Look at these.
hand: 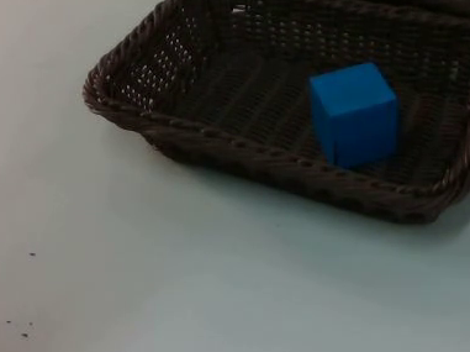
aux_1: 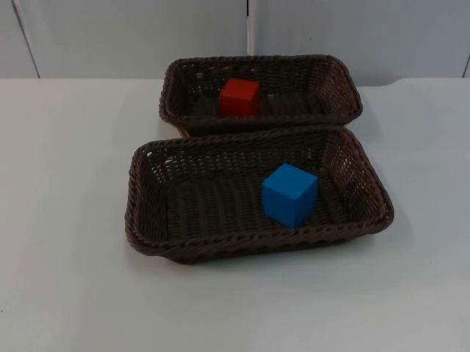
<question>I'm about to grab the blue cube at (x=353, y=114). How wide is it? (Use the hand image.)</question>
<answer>6.4 centimeters.</answer>
